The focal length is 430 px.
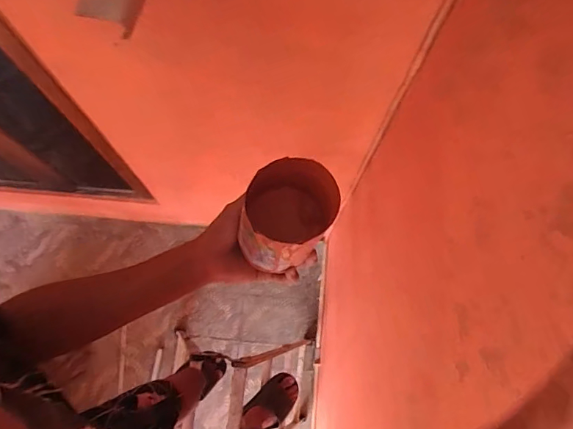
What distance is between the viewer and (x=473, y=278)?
0.605 m

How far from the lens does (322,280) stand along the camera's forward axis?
2.404 m

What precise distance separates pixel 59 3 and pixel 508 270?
3.315 feet

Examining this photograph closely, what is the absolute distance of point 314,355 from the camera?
231.9 cm

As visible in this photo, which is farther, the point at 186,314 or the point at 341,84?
the point at 186,314

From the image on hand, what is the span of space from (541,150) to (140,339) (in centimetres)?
227.3

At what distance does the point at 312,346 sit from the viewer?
7.671 ft

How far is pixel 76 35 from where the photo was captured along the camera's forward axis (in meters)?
1.014

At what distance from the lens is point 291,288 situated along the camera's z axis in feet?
7.926

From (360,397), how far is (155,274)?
189.8 centimetres

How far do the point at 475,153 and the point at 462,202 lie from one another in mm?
82

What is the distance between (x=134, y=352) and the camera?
230.5cm

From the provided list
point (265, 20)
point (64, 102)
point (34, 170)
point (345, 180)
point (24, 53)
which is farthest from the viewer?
point (34, 170)

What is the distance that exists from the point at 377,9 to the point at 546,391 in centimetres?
82.9

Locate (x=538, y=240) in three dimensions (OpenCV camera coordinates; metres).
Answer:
(0.286, 0.030, 0.483)

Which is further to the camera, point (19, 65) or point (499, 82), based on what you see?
point (19, 65)

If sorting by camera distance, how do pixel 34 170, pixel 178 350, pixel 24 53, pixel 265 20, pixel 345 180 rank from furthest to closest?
pixel 178 350 → pixel 34 170 → pixel 345 180 → pixel 24 53 → pixel 265 20

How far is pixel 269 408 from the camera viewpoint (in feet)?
4.374

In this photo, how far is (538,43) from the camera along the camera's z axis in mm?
504

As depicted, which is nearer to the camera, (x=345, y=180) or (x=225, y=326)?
(x=345, y=180)

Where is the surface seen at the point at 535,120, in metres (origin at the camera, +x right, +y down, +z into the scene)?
(0.291, -0.110, 0.496)

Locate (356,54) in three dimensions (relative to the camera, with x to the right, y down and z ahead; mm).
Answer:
(171, -389, 1036)

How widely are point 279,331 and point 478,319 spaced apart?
74.71 inches
